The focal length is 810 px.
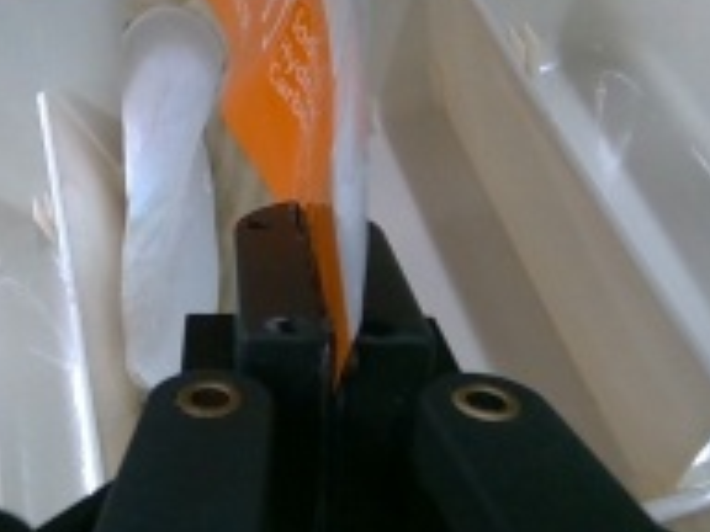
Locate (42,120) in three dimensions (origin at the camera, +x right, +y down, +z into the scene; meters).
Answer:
(-0.077, -0.036, 0.187)

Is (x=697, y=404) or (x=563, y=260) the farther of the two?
(x=563, y=260)

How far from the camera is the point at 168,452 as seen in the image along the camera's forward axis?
6.4 centimetres

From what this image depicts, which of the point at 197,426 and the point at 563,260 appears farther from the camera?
the point at 563,260

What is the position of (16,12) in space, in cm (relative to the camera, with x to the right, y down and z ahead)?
(-8.0, -6.0, 17.7)

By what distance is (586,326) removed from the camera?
0.19 metres

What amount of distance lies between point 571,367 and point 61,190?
129 millimetres

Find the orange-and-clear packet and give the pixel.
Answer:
(253, 46)

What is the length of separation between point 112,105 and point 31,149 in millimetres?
29

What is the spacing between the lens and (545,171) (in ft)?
0.61

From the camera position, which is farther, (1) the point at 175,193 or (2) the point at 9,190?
(2) the point at 9,190

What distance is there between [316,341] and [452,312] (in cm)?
14.4

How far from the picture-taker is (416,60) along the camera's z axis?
0.23 metres

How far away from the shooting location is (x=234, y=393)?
0.07 metres

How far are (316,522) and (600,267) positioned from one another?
111 millimetres

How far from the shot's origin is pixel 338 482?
0.08 metres

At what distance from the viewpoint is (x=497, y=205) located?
227mm

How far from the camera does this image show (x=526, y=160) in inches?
7.73
